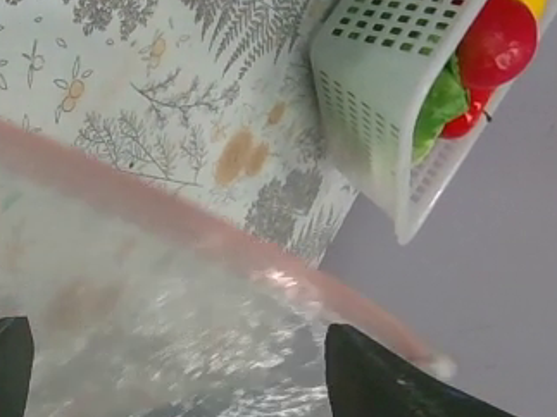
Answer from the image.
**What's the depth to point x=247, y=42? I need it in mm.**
Around 442 mm.

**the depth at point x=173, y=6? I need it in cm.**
Around 35.6 cm.

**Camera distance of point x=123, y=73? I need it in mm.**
Around 344 mm.

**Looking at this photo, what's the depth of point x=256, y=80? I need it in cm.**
Around 47.7 cm.

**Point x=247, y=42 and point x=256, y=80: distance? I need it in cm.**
Around 3.9 cm.

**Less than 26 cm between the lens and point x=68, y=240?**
No.

